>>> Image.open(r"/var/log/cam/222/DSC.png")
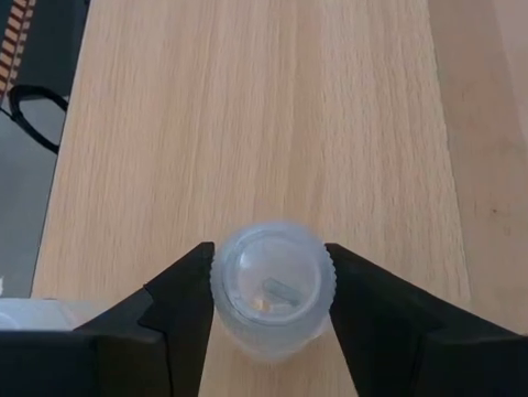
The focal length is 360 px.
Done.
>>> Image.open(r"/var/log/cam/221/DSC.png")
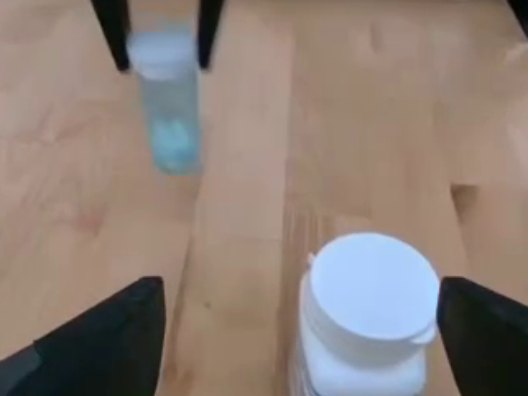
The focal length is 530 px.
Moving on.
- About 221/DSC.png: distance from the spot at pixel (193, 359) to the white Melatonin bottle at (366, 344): 102 millimetres
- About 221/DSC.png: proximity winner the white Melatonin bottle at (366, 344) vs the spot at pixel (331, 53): the white Melatonin bottle at (366, 344)
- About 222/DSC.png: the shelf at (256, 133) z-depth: 168 millimetres
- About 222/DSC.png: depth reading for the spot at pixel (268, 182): 159 millimetres
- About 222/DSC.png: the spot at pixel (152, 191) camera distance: 165 millimetres
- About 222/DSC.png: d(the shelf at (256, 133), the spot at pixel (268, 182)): 25 millimetres
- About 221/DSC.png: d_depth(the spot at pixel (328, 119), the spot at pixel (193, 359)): 121 millimetres
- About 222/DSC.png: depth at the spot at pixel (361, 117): 164 millimetres
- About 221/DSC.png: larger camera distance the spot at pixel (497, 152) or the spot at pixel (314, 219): the spot at pixel (497, 152)
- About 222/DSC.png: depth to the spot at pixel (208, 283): 88 millimetres
